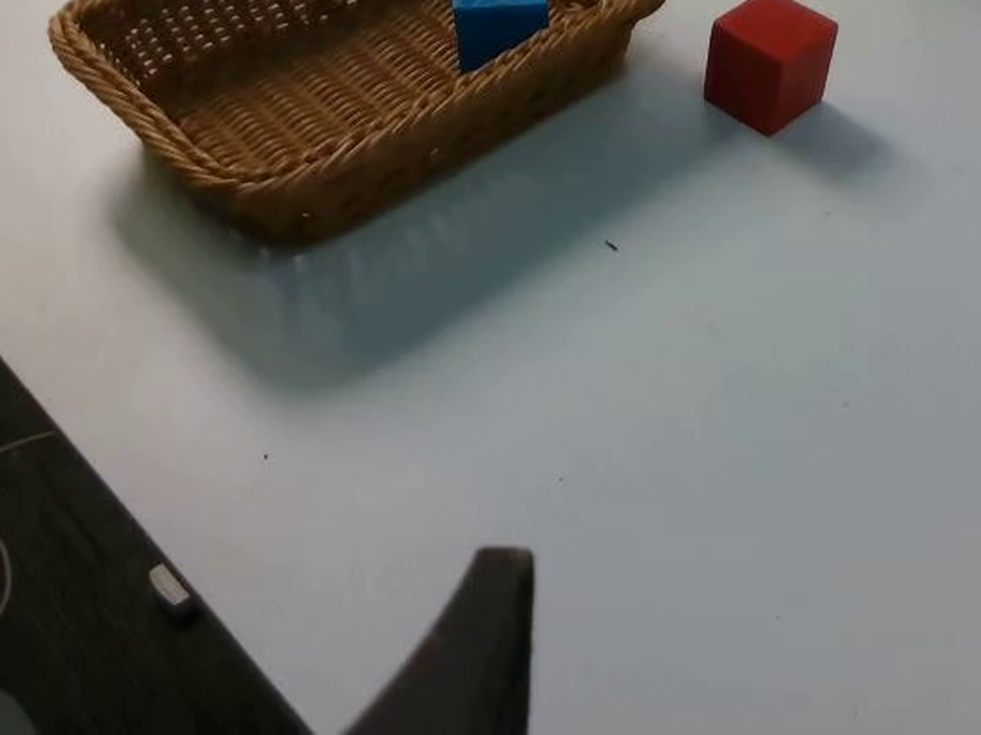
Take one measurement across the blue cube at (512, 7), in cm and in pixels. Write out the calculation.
Real size: about 5.0 cm
Endpoints: (454, 14), (549, 4)
Size in the image = sqrt((549 - 454)^2 + (14 - 4)^2) = 96 px
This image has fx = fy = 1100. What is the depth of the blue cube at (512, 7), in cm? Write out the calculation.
Distance = focal length * real size / size in the image = 1100 * 5.0 / 96 = 57.3 cm
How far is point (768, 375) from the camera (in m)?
0.50
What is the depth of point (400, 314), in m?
0.52
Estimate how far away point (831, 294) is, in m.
0.53
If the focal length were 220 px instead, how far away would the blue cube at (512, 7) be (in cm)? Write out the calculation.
Distance = focal length * real size / size in the image = 220 * 5.0 / 96 = 11.5 cm
